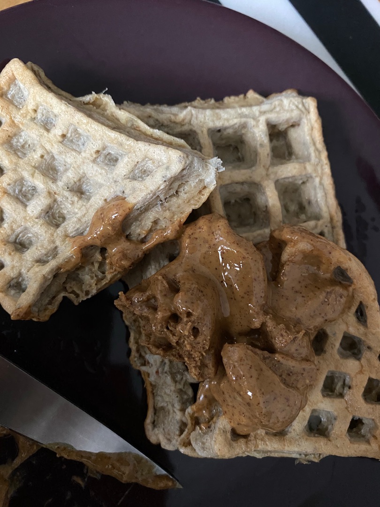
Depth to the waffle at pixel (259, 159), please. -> 19.3 centimetres
